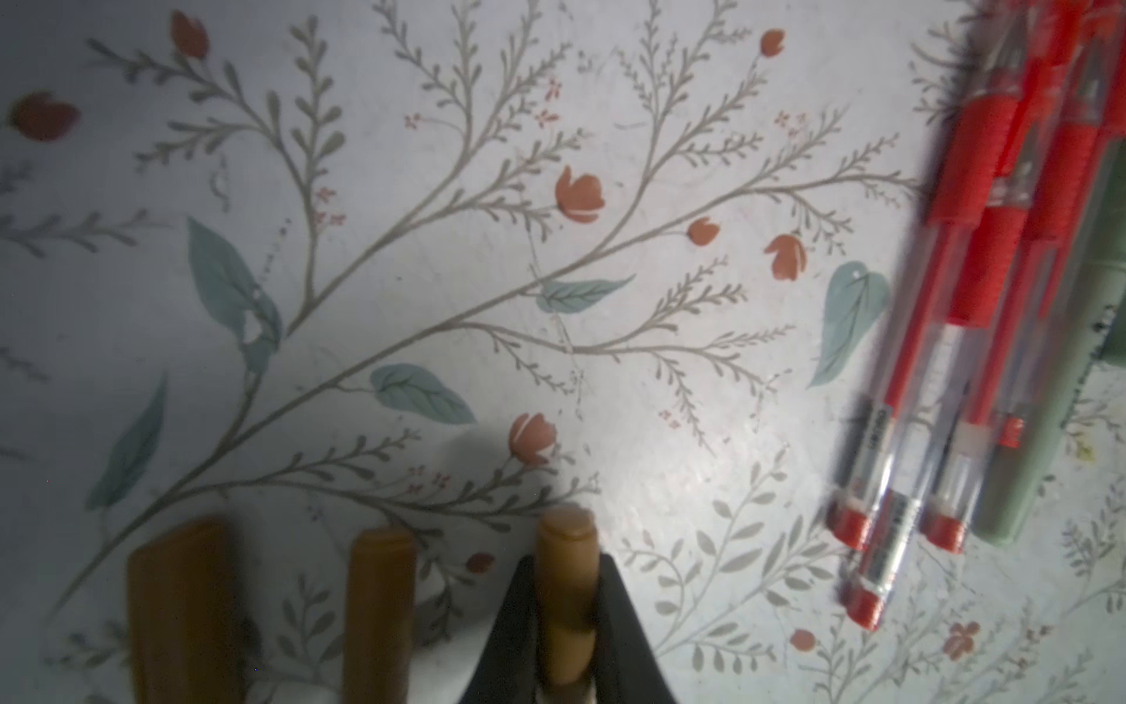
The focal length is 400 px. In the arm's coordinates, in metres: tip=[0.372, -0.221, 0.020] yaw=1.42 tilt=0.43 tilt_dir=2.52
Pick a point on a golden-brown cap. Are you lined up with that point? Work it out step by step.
Golden-brown cap: at (566, 541)
Going straight down, the gripper lands at: (563, 575)
Error right in the image ~ -0.004 m
Error up in the image ~ 0.019 m
Image right, in the arm's axes = (cos(yaw), sin(yaw)) = (cos(1.42), sin(1.42)) = (0.150, 0.989)
Image up, in the arm's axes = (-sin(yaw), cos(yaw)) = (-0.989, 0.150)
Move = error right * image right + error up * image up = -0.004 * (0.150, 0.989) + 0.019 * (-0.989, 0.150) = (-0.019, -0.001) m
Target = tip + move = (0.372, -0.221) + (-0.019, -0.001) = (0.353, -0.222) m
Distance to move = sqrt((-0.019)**2 + (-0.001)**2) = 0.019 m
Lined up (within 0.02 m)? 0.019 < 0.02, so yes
